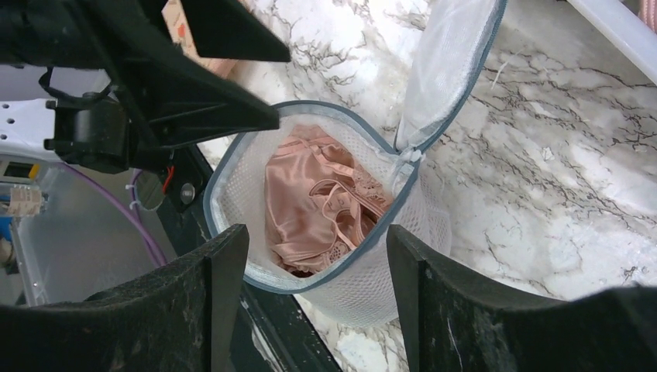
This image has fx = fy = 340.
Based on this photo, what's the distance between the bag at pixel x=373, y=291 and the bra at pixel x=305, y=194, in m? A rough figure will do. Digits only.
0.11
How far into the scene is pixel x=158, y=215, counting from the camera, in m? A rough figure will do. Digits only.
0.51
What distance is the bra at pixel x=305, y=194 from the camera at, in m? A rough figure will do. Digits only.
0.30
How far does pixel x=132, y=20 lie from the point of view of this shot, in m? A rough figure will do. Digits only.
0.16
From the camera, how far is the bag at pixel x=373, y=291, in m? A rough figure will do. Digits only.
0.23
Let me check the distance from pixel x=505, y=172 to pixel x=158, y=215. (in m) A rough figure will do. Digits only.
0.47
